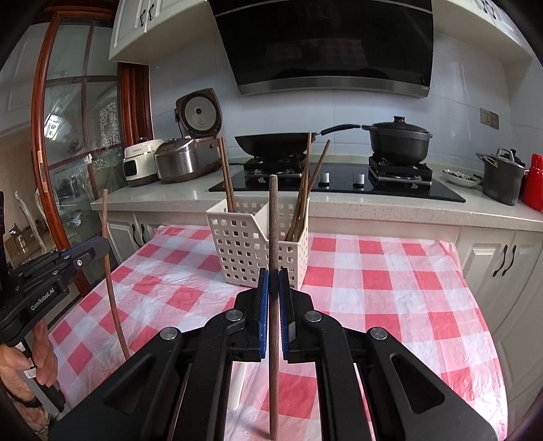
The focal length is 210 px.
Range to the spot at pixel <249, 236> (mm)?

309 mm

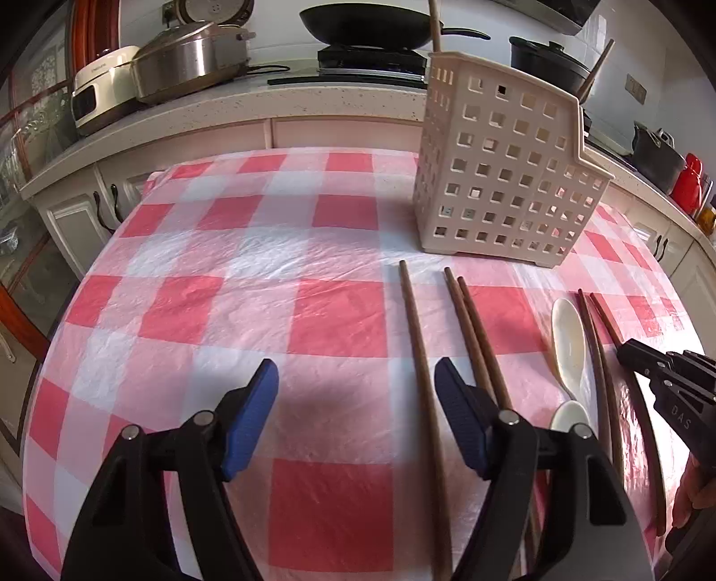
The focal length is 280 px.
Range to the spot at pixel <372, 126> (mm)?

316 mm

